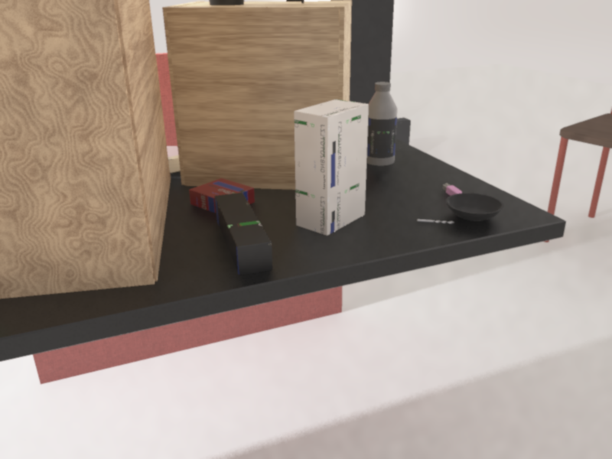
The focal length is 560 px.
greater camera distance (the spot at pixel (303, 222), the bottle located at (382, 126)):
The bottle located at (382, 126)
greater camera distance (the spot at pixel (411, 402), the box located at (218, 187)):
The spot at pixel (411, 402)
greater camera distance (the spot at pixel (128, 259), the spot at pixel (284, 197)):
The spot at pixel (284, 197)
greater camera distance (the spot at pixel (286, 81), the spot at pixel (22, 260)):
The spot at pixel (286, 81)
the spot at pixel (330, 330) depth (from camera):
1.728 m
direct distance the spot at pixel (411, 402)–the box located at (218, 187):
0.828 m
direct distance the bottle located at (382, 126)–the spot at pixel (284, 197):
0.262 m
